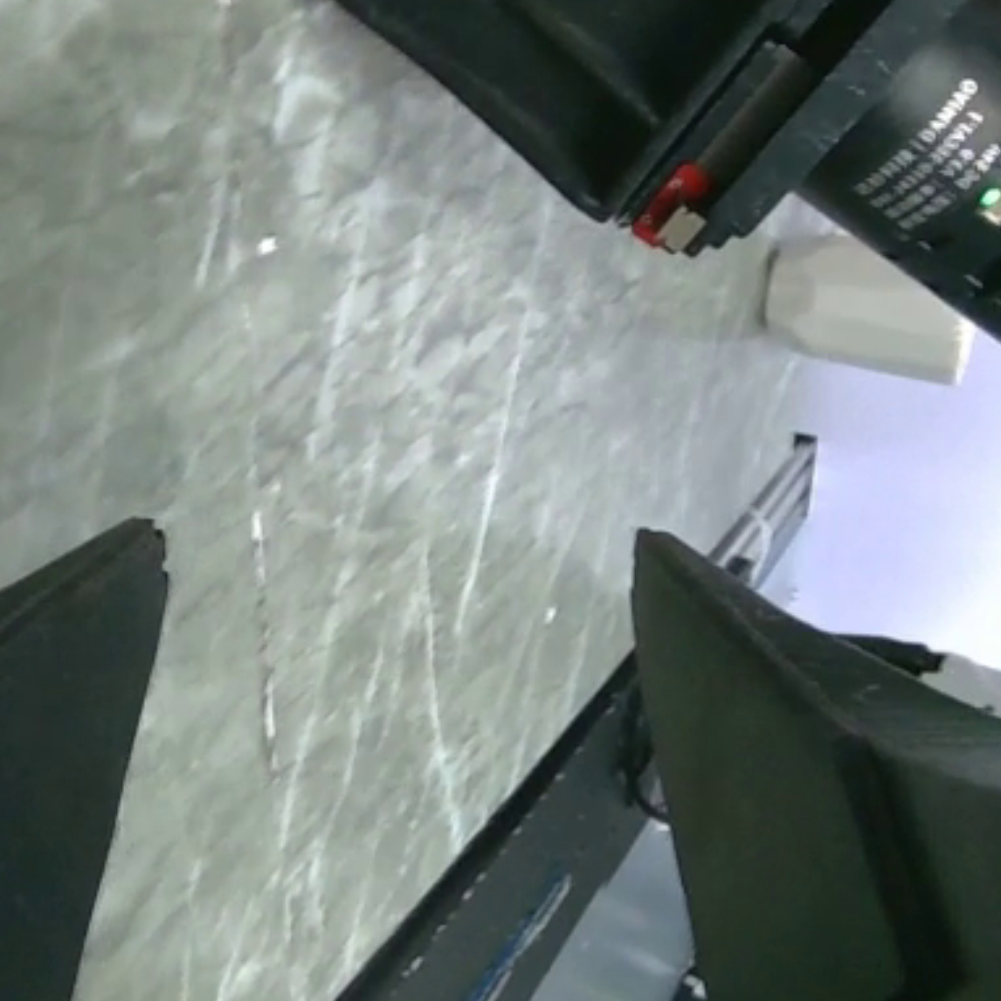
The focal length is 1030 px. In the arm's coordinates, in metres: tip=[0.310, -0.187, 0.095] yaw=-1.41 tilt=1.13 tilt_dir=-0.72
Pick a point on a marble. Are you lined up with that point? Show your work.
Marble: pixel (30, 226)
Spot straight below the gripper: (21, 453)
Offset right in the image ~ 0.005 m
Offset up in the image ~ 0.042 m
Image right, in the arm's axes = (cos(yaw), sin(yaw)) = (cos(-1.41), sin(-1.41)) = (0.160, -0.987)
Image up, in the arm's axes = (-sin(yaw), cos(yaw)) = (0.987, 0.160)
Move = offset right * image right + offset up * image up = 0.005 * (0.160, -0.987) + 0.042 * (0.987, 0.160) = (0.042, 0.002) m
Target = tip + move = (0.310, -0.187) + (0.042, 0.002) = (0.352, -0.185) m
Distance to move = sqrt(0.042**2 + 0.002**2) = 0.042 m
Lined up (within 0.02 m)? 0.042 >= 0.02, so no
